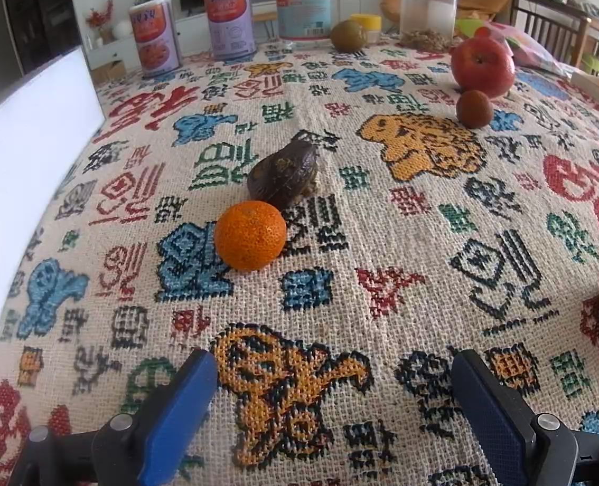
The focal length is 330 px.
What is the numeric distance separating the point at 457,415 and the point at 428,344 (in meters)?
0.030

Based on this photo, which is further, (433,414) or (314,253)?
(314,253)

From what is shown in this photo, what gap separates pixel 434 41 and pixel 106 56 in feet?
9.641

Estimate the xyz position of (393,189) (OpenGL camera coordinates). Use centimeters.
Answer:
(5.3, 3.1, -17.9)

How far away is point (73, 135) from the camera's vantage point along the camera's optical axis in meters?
0.252

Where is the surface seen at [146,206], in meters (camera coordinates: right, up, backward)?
(-0.098, 0.024, -0.191)

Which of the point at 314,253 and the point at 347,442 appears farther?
the point at 314,253

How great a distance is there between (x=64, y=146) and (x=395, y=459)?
33.7cm

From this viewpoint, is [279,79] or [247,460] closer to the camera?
[247,460]

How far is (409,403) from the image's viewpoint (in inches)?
3.93

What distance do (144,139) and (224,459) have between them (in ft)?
0.853

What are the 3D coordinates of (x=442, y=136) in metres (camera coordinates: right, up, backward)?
(0.103, 0.080, -0.216)

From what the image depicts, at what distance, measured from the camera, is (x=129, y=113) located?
315 millimetres

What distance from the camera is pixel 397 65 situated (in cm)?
34.2

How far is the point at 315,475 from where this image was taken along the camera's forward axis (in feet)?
0.286

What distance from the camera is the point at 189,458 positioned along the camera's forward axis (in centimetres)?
9.3

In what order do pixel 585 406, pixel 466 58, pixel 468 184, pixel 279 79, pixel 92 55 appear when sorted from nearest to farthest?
pixel 585 406, pixel 468 184, pixel 466 58, pixel 279 79, pixel 92 55

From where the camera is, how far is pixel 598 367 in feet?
0.299

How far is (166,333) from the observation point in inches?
5.09

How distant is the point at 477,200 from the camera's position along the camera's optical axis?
16.9 centimetres

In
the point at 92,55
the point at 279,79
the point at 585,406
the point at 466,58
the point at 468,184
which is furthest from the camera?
the point at 92,55

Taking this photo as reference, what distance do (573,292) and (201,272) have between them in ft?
0.611

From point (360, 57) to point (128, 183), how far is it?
31.7 cm
